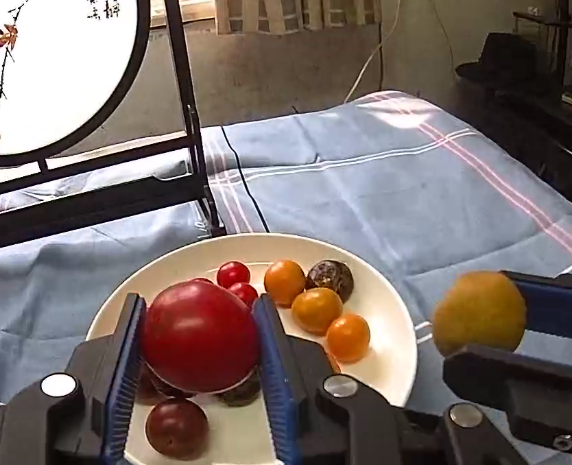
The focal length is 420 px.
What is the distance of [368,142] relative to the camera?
641mm

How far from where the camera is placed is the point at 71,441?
0.207 ft

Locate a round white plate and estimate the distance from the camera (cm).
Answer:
[393, 349], 31.3 cm

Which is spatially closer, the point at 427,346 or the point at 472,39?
the point at 427,346

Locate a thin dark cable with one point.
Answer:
(249, 191)

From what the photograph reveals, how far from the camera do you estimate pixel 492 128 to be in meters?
1.21

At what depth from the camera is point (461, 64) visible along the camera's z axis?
1.25 metres

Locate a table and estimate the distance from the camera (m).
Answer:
(465, 191), 0.514 m

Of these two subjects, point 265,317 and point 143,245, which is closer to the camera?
point 265,317

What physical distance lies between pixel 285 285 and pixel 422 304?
133 millimetres

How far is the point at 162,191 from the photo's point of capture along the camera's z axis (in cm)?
46.5

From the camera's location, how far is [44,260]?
41.9 cm

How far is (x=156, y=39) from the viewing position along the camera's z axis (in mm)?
983

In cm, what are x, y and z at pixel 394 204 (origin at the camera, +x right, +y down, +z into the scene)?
(13.4, -3.3, 50.8)

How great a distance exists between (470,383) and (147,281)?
32.4cm

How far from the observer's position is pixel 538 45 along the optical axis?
1.19 meters

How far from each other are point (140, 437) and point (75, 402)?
21.9 centimetres

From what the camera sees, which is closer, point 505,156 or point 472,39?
point 505,156

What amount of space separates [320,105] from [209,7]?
44.1 centimetres

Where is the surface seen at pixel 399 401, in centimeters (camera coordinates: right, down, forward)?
(8.0, 11.2, 26.1)

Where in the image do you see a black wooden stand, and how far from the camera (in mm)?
(67, 219), 433 mm
